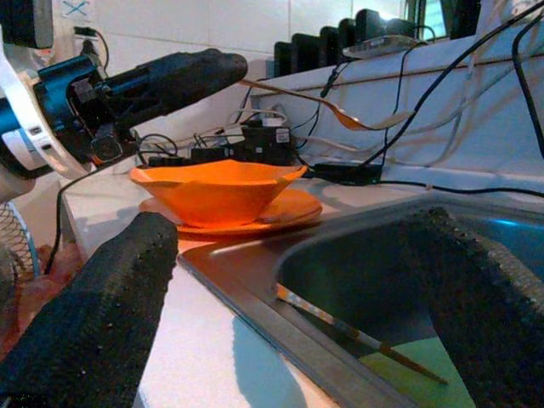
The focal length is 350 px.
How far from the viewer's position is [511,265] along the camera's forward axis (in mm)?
69

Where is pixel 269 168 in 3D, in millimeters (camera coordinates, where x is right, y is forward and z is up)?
(-5, 482, 43)

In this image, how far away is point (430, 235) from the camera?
0.088 meters

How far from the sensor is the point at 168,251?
0.091m

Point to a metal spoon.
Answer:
[327,102]

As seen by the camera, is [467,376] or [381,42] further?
[381,42]

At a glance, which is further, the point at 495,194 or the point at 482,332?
the point at 495,194

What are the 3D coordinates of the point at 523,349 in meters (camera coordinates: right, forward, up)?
(0.045, 0.061, -0.027)

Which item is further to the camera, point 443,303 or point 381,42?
point 381,42

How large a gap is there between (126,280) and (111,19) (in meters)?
0.924

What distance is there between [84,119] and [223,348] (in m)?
0.159

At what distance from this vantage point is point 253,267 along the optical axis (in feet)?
0.909

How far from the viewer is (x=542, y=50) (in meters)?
0.422

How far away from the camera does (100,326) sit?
60 millimetres

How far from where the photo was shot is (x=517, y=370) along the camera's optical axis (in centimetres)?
6.3

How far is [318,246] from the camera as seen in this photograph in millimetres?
331

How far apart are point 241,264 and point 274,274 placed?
3.2cm
